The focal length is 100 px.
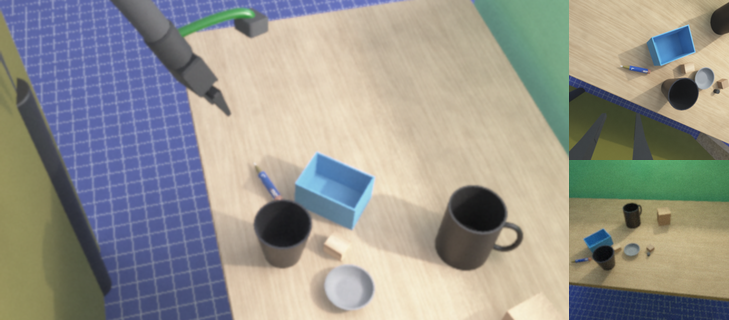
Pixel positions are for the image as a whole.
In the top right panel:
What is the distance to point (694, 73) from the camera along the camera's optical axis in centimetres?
37.8

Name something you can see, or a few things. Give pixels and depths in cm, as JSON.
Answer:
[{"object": "bowl", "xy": [704, 77], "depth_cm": 38.7}, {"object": "bin", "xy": [671, 46], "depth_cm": 33.9}, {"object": "cup", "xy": [680, 92], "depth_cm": 34.7}, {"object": "marker", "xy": [637, 69], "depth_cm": 31.0}, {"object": "block", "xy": [687, 67], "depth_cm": 34.1}, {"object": "cap", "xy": [716, 91], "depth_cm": 39.7}]

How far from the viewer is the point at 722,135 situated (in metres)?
0.453

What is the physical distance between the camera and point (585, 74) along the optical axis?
0.944ft

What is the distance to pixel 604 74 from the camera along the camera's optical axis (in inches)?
11.88

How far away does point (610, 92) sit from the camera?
1.027 ft

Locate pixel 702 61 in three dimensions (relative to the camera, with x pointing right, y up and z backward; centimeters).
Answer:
(19.4, 6.7, -38.0)

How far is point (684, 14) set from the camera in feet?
1.112

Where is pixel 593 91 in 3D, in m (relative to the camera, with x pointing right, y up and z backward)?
(-0.587, -0.128, -1.026)

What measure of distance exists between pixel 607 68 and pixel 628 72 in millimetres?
67

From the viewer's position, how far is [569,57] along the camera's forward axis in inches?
10.69

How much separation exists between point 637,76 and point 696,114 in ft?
0.898

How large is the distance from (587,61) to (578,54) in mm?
31

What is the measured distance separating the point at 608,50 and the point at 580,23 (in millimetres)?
102

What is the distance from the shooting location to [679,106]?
0.298m
